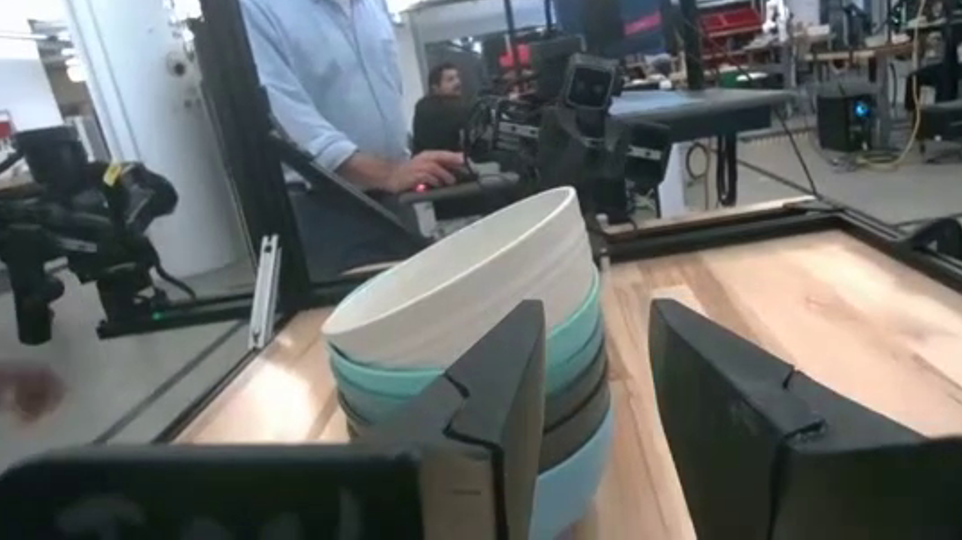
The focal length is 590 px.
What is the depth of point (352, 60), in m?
1.257
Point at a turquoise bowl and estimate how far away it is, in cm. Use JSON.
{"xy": [392, 381], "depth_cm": 24.0}
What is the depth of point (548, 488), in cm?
27.8
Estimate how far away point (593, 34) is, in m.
1.185
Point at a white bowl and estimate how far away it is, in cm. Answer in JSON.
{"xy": [413, 318], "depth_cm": 23.7}
